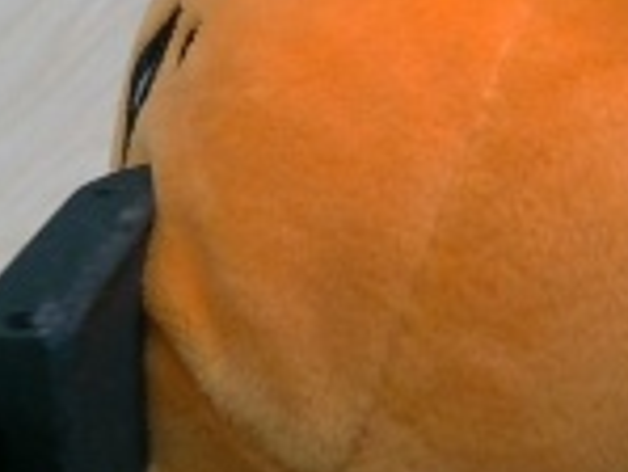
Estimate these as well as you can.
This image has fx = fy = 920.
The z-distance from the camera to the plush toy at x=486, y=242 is 3 inches.
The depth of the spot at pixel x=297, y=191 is 3 inches.
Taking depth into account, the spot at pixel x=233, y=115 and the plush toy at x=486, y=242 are 1 inch apart.
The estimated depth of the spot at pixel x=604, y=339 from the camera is 3 inches.
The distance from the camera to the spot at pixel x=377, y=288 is 3 inches.
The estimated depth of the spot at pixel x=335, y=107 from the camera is 3 inches.
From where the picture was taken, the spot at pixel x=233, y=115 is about 3 inches away.
